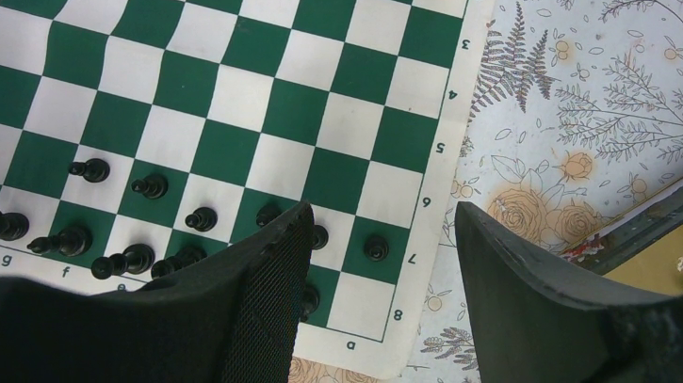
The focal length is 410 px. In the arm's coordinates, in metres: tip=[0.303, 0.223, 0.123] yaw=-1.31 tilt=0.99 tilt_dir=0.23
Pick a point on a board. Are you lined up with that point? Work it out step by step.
Board: at (265, 81)
Where the gripper would land if it went straight down: (381, 209)
Error right in the image ≈ -0.077 m
Error up in the image ≈ 0.085 m
Image right, in the arm's axes = (cos(yaw), sin(yaw)) = (cos(-1.31), sin(-1.31)) = (0.258, -0.966)
Image up, in the arm's axes = (-sin(yaw), cos(yaw)) = (0.966, 0.258)
Move = error right × image right + error up × image up = -0.077 × (0.258, -0.966) + 0.085 × (0.966, 0.258) = (0.062, 0.096) m
Goal = tip + move = (0.303, 0.223) + (0.062, 0.096) = (0.365, 0.319) m
Length of the move = √(0.062² + 0.096²) = 0.114 m
Lined up (within 0.02 m)? 0.114 ≥ 0.02, so no
